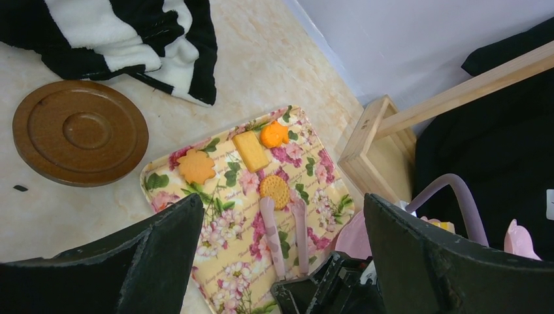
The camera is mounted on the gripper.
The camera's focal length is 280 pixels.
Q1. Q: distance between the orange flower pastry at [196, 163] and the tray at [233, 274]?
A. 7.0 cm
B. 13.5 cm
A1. B

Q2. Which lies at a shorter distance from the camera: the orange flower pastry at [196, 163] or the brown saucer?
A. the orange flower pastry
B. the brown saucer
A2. B

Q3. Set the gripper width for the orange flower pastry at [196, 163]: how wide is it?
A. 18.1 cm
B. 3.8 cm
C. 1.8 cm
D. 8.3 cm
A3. B

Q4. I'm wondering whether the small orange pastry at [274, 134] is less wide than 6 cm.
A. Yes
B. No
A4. A

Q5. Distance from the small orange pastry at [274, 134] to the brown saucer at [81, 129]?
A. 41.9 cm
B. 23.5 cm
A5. B

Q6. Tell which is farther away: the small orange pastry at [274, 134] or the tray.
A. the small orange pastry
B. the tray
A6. A

